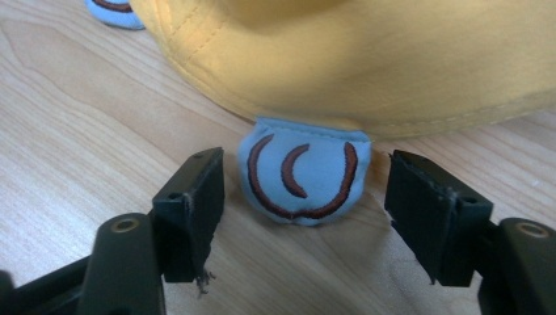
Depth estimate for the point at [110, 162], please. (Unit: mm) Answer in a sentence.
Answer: The estimated depth of the point at [110, 162] from the camera is 111 mm.
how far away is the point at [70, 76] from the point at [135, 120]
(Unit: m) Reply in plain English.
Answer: Straight-line distance, the point at [135, 120] to the point at [70, 76]: 0.039 m.
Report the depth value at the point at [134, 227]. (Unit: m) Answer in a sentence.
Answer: Measured from the camera, the point at [134, 227] is 0.062 m away.
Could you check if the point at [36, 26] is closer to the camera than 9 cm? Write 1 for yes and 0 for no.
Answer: 0
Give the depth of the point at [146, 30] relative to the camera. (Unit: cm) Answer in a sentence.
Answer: The point at [146, 30] has a depth from the camera of 13.7 cm.
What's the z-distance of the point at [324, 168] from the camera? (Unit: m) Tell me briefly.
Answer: The point at [324, 168] is at a depth of 0.091 m.
